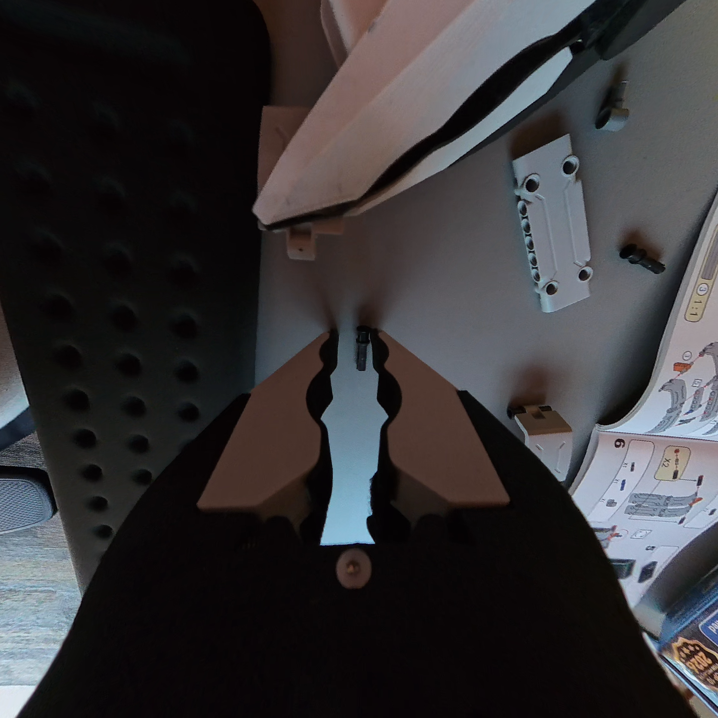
Assess if the open instruction booklet at (x=660, y=485) is at a larger distance from the camera than the white table at (x=427, y=311).
Options: No | Yes
Answer: Yes
Depth reading at the dark connector at (x=611, y=109)?
Options: 120 mm | 41 mm | 70 mm | 24 mm
Answer: 120 mm
If you measured straight from the small grey panel at (x=544, y=431) to the open instruction booklet at (x=660, y=485) with a ruler, what would you get?
Options: 117 mm | 184 mm | 75 mm
Answer: 117 mm
